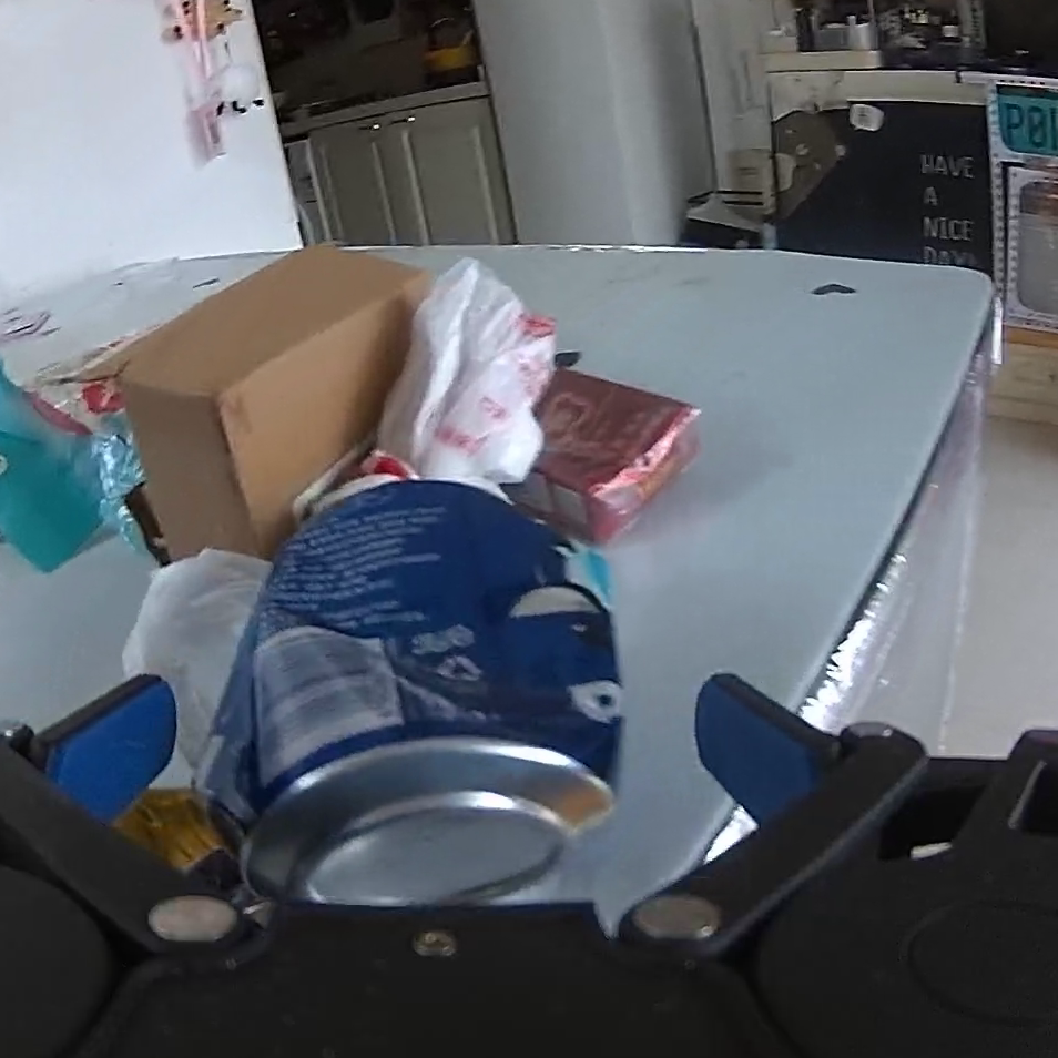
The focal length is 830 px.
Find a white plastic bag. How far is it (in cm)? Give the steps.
Position in the image: (476, 375)
Edge pixels: (408, 355), (538, 397)
Span in the image = √((538 − 408)² + (397 − 355)²) = 137 px
Real span ≈ 4.5 cm
Distance = focal length × real span ÷ span in the image = 830 × 4.5 ÷ 137 = 27.3 cm
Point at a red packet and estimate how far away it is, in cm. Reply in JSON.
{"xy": [618, 440], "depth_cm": 26.8}
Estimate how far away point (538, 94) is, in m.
2.179
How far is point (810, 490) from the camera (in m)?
0.269
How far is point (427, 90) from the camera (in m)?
2.485
